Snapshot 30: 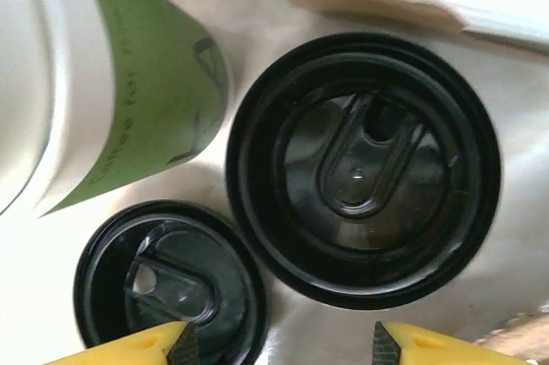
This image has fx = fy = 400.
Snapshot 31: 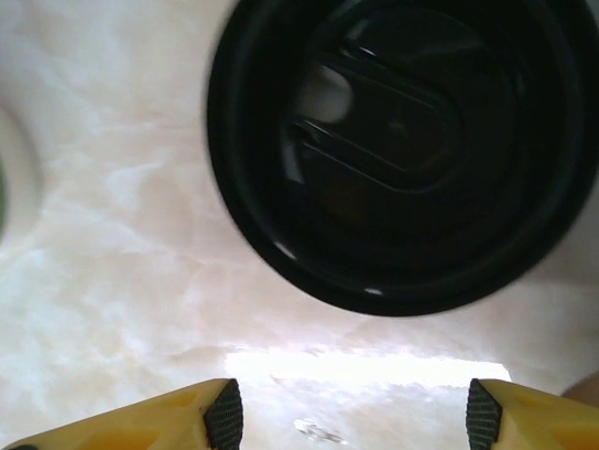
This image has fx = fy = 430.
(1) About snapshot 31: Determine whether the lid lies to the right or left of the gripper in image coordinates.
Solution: Right.
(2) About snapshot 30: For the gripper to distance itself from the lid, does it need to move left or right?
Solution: Right.
